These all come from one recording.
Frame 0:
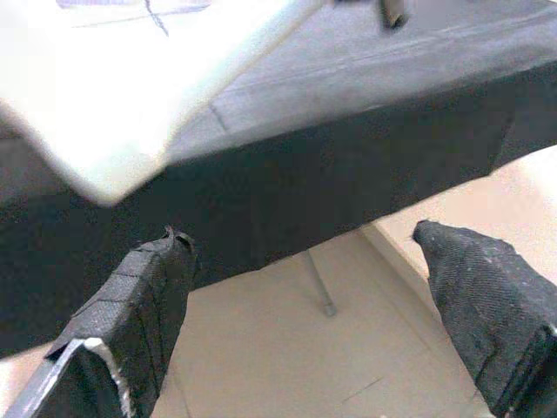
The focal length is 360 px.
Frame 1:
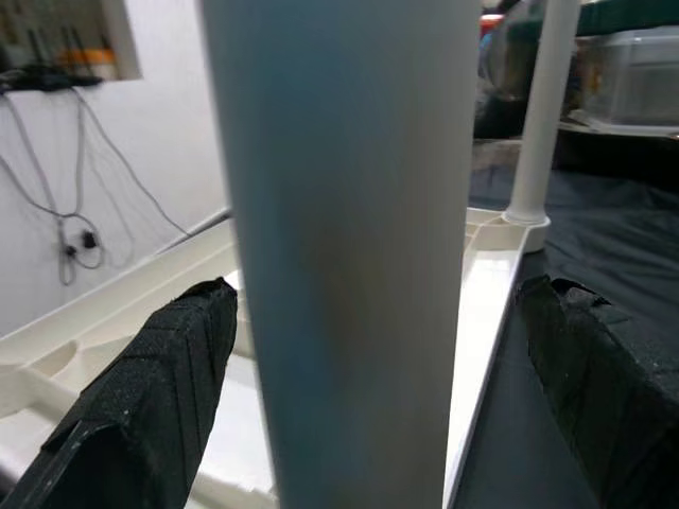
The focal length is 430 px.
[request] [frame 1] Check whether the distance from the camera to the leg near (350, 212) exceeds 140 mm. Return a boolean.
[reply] false
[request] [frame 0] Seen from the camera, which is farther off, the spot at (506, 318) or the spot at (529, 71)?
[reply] the spot at (529, 71)
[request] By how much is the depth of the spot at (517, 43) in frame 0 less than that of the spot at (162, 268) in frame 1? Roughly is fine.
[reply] 85 mm
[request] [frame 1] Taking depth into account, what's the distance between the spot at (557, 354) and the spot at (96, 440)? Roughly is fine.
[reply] 83 mm
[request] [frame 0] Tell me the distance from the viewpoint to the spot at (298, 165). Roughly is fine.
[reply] 250 mm
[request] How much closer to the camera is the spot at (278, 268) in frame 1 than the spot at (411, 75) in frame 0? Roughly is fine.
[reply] 208 mm
